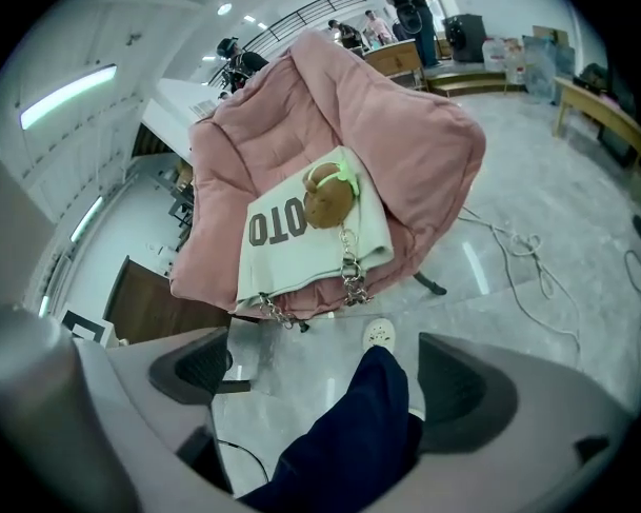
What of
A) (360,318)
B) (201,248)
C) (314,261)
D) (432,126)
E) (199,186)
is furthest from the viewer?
(360,318)

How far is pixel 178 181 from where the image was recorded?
2617mm

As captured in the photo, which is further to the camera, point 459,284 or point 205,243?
point 459,284

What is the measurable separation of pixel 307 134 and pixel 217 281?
50.6 cm

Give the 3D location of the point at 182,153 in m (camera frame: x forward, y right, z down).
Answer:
(2.306, -2.843, -2.155)

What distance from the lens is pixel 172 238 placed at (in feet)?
11.287

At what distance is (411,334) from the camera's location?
0.490 meters

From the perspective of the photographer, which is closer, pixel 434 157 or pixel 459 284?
pixel 434 157

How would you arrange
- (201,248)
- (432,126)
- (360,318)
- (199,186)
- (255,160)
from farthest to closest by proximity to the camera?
(360,318)
(255,160)
(199,186)
(201,248)
(432,126)

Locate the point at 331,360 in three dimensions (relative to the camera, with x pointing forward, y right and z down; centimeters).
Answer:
(58.4, 4.5, 42.8)

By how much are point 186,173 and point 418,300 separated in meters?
4.295

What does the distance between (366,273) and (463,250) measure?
58.1cm

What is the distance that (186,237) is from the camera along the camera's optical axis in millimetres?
3511

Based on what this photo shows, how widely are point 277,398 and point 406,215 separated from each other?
2.919 ft

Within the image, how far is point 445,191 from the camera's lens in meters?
0.140

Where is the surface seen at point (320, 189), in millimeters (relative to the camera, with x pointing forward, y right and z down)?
(240, 0, -106)

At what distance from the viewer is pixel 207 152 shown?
1.444 ft

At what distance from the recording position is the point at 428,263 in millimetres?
572

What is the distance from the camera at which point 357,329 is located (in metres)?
0.598

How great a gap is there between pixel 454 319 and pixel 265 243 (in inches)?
25.19

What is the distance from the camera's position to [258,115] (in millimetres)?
420

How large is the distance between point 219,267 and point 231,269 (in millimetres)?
29

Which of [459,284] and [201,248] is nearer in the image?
[201,248]
